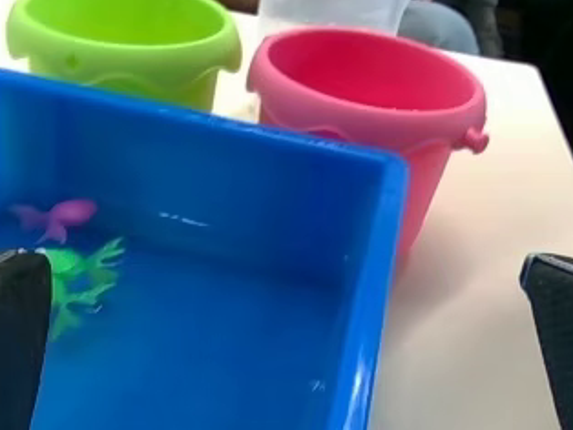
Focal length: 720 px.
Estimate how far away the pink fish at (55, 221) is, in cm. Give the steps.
Real size ≈ 3.2 cm
Endpoints: (20, 225), (87, 219)
Size in the image = √((87 − 20)² + (225 − 219)²) = 67 px
Depth = focal length × real size ÷ size in the image = 720 × 3.2 ÷ 67 = 34.4 cm
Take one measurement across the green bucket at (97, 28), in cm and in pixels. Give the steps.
Real size ≈ 11.0 cm
Endpoints: (12, 9), (240, 60)
Size in the image = √((240 − 12)² + (60 − 9)²) = 234 px
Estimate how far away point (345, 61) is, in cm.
39.7
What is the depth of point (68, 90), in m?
0.311
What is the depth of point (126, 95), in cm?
32.2
